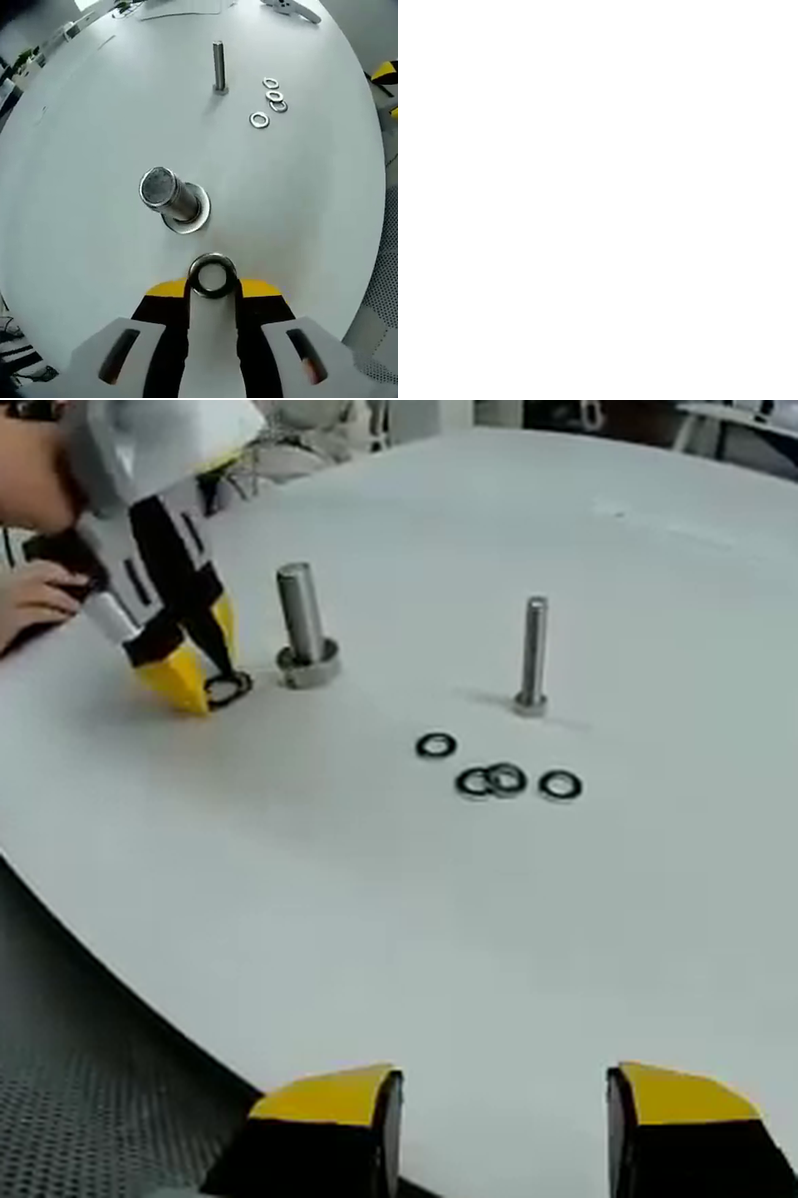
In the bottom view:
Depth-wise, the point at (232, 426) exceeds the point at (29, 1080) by 4 centimeters.
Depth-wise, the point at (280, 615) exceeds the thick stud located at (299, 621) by 10 centimeters.
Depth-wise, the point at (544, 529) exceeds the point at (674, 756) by 24 centimeters.
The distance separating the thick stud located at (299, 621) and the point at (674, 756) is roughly 21 centimeters.
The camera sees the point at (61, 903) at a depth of 22 centimeters.
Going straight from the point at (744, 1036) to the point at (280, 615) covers 38 centimeters.
